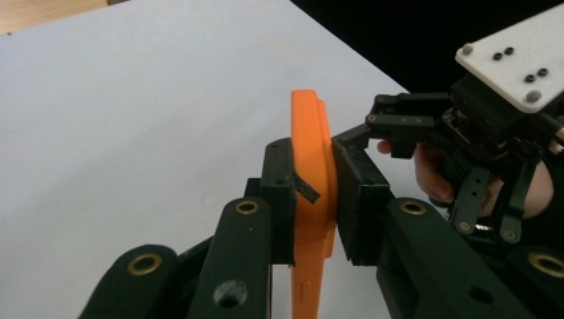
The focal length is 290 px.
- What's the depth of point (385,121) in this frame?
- 21.6cm
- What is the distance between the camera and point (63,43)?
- 29.8cm
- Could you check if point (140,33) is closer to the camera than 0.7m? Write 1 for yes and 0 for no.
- 1
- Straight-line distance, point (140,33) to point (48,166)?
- 19.6cm
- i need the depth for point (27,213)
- 20.9cm
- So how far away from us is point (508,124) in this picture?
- 15.8cm
